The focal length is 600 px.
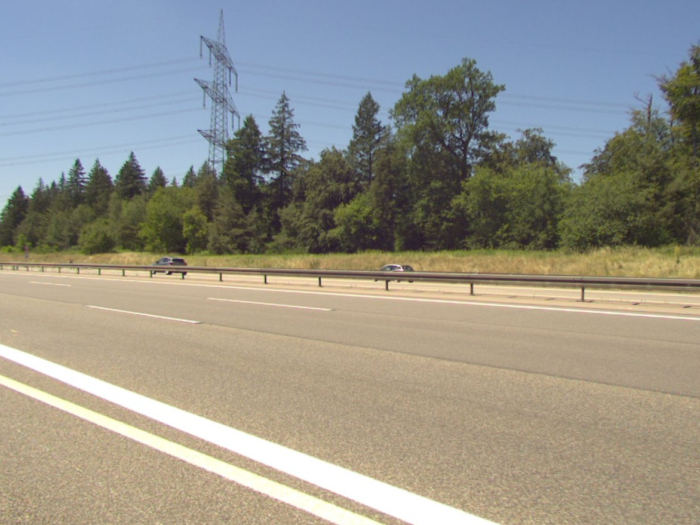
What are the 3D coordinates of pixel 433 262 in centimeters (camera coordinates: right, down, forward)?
(770, -1, 5461)

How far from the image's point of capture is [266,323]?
12.5m

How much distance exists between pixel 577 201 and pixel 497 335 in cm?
5324

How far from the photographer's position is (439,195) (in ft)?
251

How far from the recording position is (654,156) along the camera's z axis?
57913 mm

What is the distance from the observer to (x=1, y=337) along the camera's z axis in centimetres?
1077

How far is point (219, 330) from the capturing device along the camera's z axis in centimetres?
1141

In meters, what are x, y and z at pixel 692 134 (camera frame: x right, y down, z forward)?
(42.73, -15.45, 72.22)

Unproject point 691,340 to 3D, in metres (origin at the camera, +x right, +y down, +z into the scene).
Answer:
(5.61, 1.23, 9.57)

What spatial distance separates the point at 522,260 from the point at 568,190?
27.8 m

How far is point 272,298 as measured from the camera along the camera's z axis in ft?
63.6

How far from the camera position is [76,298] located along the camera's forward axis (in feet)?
67.1

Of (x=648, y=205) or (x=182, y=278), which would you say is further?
(x=648, y=205)

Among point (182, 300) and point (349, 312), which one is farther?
point (182, 300)

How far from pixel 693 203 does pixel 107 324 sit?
211 ft

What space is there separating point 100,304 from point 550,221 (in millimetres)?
57296

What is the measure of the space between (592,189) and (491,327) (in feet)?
173

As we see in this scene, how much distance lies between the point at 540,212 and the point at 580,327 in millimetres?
58328

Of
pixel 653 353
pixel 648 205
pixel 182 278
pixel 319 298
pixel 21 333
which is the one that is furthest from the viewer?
pixel 648 205

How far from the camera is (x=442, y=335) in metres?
10.5

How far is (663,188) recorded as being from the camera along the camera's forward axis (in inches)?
2273

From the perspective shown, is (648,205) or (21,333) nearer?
(21,333)

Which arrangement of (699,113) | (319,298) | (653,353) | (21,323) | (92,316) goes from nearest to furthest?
(653,353)
(21,323)
(92,316)
(319,298)
(699,113)
